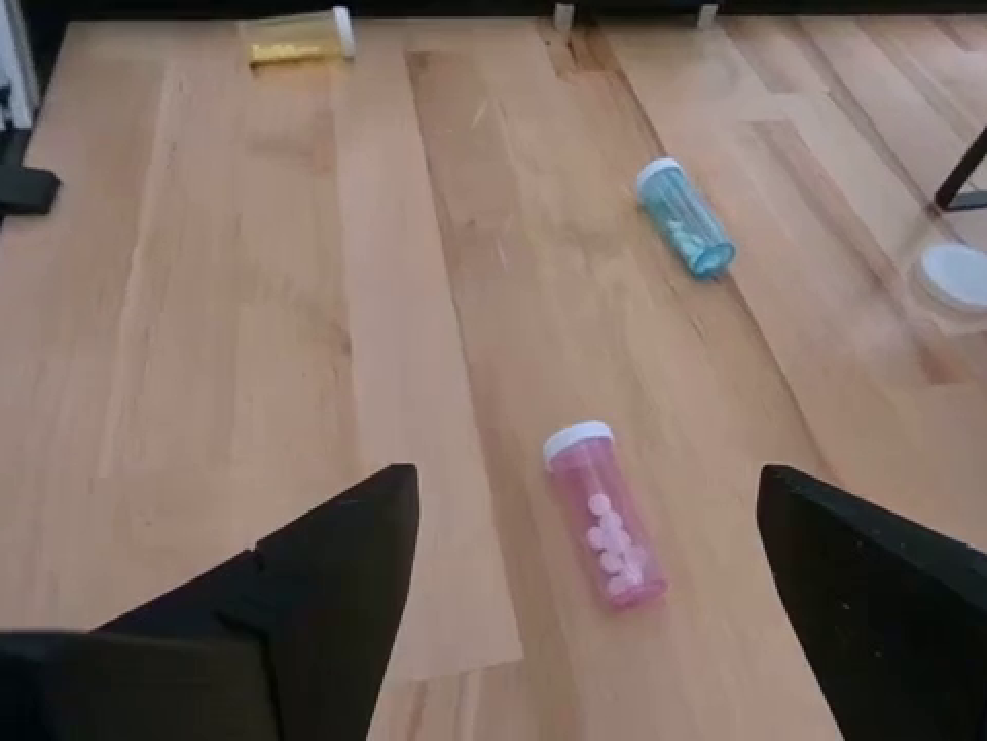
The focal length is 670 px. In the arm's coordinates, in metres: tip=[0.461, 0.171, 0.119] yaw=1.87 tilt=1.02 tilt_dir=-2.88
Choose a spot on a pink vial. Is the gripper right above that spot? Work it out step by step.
Pink vial: at (605, 517)
Where the gripper would land: (539, 679)
Gap right in the picture ≈ 0.023 m
Gap up in the picture ≈ 0.055 m
Picture right, in the arm's axes = (cos(yaw), sin(yaw)) = (cos(1.87), sin(1.87)) = (-0.295, 0.956)
Picture up, in the arm's axes = (-sin(yaw), cos(yaw)) = (-0.956, -0.295)
Move = gap right × picture right + gap up × picture up = 0.023 × (-0.295, 0.956) + 0.055 × (-0.956, -0.295) = (-0.059, 0.006) m
New position = tip + move = (0.461, 0.171) + (-0.059, 0.006) = (0.402, 0.177) m
Length of the move = √((-0.059)² + 0.006²) = 0.059 m
Lined up (within 0.02 m)? 0.059 ≥ 0.02, so no
